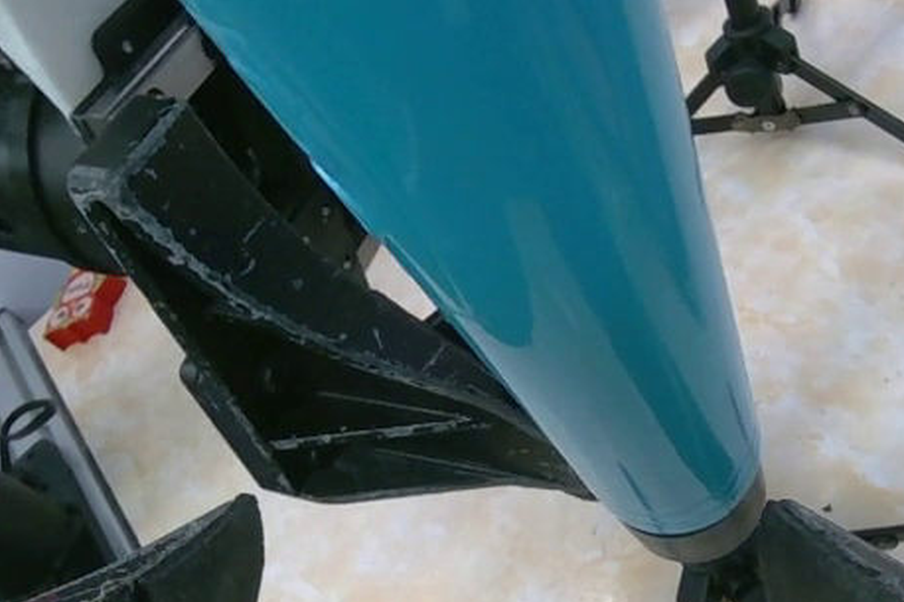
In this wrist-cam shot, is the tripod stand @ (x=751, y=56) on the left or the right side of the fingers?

right

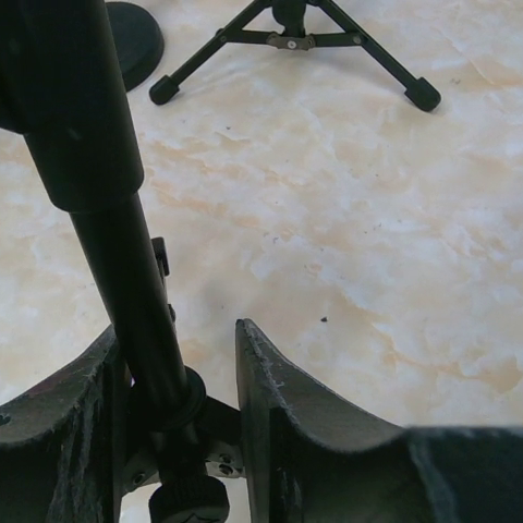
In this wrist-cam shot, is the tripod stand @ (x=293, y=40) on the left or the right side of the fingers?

right

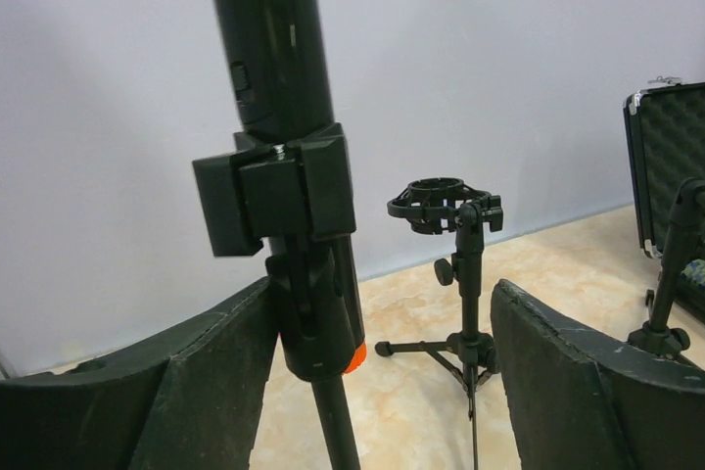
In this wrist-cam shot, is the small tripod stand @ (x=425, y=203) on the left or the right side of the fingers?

right

